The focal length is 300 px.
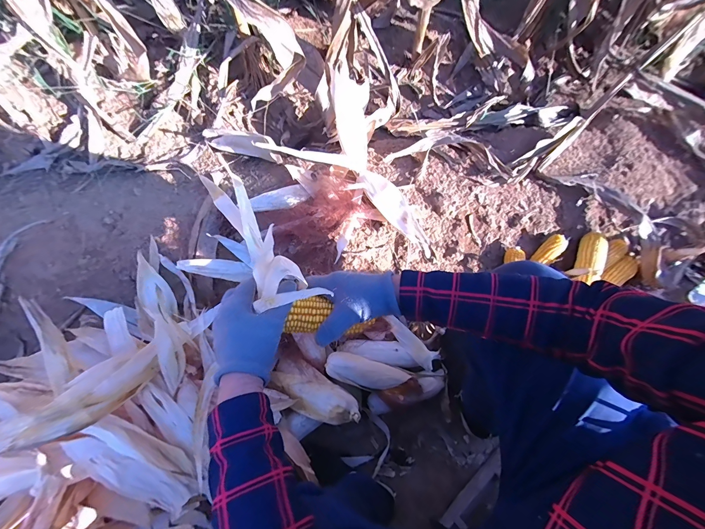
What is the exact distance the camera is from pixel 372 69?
85.6 centimetres

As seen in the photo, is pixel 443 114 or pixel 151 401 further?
pixel 443 114

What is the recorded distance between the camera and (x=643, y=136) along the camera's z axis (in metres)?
0.809

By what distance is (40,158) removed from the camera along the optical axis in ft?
2.443

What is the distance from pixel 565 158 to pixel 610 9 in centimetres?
68.4

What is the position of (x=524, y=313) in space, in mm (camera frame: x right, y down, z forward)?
(181, 52, 312)

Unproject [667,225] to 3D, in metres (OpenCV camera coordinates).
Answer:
(0.892, -0.111, 0.839)

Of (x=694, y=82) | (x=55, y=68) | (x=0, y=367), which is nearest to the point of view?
(x=0, y=367)

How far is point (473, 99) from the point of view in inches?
34.75

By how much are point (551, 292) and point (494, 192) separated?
489mm

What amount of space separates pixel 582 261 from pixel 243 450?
33.49 inches

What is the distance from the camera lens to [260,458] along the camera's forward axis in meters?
0.253

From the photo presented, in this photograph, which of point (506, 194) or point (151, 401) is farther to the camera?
point (506, 194)

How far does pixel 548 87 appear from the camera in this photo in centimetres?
91.2

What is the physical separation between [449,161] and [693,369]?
0.643 metres

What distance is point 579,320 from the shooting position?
0.946ft

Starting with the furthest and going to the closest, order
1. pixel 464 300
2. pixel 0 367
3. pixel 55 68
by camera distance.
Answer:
pixel 55 68 → pixel 0 367 → pixel 464 300

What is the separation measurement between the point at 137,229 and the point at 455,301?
2.259 feet

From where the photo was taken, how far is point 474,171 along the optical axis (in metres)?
0.749

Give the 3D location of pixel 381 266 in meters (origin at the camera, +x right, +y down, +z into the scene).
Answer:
(0.071, 0.005, 0.733)

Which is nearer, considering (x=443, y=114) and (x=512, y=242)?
(x=512, y=242)

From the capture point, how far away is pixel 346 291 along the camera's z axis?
0.352 meters

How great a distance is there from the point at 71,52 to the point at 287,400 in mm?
989
